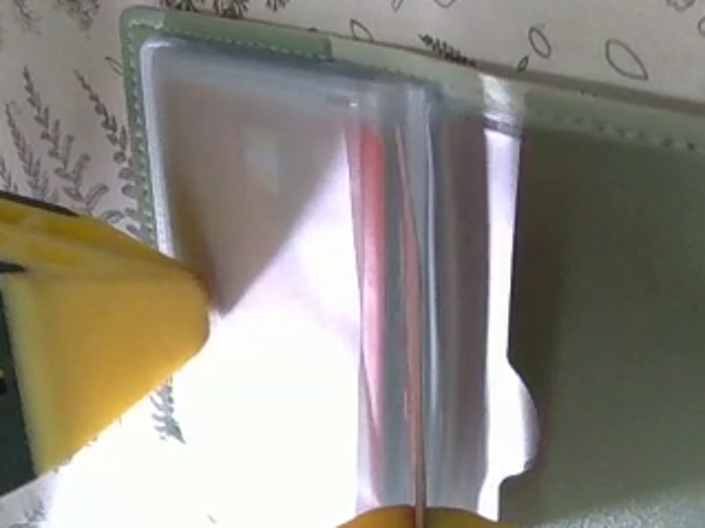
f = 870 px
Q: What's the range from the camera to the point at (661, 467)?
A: 11.6 cm
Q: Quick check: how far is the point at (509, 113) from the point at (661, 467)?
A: 5.3 cm
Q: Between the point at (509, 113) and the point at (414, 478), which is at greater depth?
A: the point at (414, 478)
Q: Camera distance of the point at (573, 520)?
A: 13.1 cm
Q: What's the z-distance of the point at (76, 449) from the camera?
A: 15.1 cm
